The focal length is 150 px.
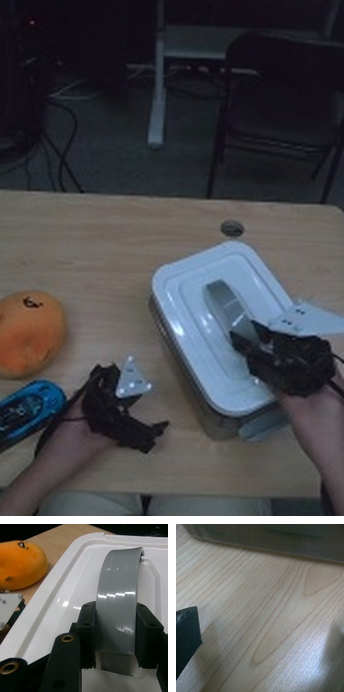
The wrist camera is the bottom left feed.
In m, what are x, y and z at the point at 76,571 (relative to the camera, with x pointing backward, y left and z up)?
(-0.200, 0.009, 0.047)

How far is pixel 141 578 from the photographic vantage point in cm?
17.4

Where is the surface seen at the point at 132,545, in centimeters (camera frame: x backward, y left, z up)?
(-22.9, -7.5, 9.7)

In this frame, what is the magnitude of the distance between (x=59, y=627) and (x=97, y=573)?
9.3 centimetres

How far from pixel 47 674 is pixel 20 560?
33.6cm

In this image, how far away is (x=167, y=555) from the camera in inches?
7.98

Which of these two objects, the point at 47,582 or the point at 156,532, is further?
the point at 156,532

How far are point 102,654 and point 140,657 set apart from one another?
2.7cm

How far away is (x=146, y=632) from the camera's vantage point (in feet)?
0.233

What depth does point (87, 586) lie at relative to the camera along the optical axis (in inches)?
7.09

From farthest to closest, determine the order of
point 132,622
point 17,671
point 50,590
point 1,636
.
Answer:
1. point 1,636
2. point 50,590
3. point 132,622
4. point 17,671

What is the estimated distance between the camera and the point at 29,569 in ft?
1.145

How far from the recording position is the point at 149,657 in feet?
0.245

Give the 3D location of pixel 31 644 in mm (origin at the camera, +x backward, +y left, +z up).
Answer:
(-121, 40, -28)

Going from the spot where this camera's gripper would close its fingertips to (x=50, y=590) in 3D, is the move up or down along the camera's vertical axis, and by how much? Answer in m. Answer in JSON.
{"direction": "up", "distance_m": 0.025}

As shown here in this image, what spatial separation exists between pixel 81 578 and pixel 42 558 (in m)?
0.218

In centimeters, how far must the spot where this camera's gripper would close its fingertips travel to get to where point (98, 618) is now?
1.9

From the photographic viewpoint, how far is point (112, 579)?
4.04 inches

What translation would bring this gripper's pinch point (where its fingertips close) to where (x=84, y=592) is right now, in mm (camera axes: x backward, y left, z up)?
(-62, 18, 24)

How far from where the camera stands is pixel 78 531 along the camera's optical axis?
603 millimetres

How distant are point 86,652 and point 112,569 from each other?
0.065m

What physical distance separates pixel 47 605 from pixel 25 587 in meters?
0.264

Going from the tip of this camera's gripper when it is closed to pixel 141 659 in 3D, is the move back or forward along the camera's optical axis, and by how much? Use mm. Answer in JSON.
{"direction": "back", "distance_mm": 34}

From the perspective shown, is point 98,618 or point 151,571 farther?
point 151,571

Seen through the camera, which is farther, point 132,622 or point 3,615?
point 3,615

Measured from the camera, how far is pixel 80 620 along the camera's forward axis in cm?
8.0

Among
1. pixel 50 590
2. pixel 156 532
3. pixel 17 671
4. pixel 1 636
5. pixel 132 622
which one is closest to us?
pixel 17 671
